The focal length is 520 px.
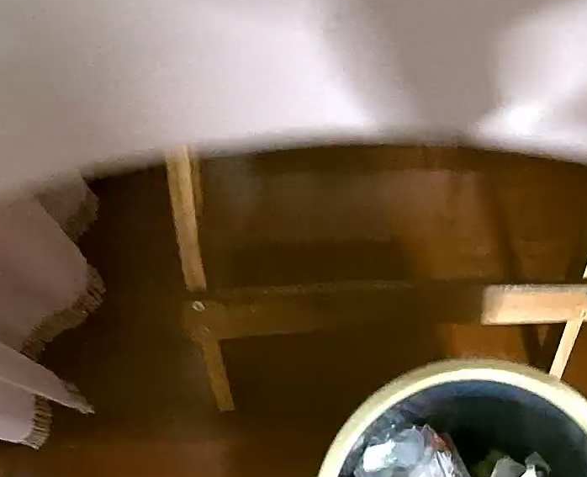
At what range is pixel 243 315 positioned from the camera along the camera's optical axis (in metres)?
0.454

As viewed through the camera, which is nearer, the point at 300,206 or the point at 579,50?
the point at 579,50

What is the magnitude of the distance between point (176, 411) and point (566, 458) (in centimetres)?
41.9

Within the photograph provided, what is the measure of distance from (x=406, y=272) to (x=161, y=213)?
340 millimetres

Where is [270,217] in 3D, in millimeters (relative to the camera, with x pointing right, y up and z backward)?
(-31, 28, -685)

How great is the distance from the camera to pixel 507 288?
43.0 cm

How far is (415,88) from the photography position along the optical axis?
0.114m

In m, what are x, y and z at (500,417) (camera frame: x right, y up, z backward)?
(0.172, -0.149, -0.390)

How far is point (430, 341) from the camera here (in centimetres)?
57.9

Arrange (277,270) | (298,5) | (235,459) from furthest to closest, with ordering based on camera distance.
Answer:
(277,270) > (235,459) > (298,5)

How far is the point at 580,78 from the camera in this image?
10.4 cm

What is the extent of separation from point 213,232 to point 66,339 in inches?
9.19

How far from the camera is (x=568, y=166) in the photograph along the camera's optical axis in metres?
0.715

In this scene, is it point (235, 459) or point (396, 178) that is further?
point (396, 178)

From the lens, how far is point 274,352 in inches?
23.04

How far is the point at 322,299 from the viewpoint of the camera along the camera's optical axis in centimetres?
43.6

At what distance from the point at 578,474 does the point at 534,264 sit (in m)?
0.352

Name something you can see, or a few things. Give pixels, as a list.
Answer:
- round bin (339,456)
